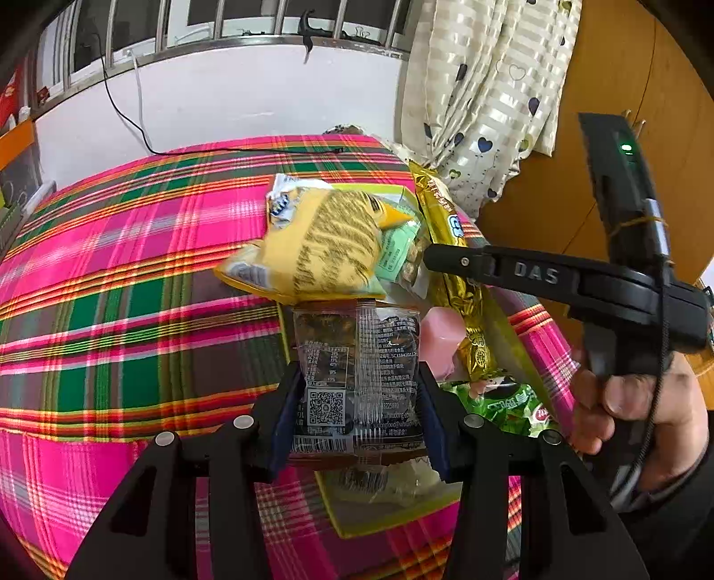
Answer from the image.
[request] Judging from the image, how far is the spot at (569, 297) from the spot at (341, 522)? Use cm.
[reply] approximately 13.4 cm
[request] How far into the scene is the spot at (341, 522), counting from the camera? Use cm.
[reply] approximately 9.5 cm
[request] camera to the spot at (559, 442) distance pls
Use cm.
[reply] approximately 5.7 cm
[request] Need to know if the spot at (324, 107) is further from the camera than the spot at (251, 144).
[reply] yes
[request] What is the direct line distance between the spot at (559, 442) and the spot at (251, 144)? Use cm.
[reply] approximately 52.6 cm
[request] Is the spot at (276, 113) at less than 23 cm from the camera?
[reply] no
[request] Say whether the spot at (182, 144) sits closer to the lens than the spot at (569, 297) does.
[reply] no
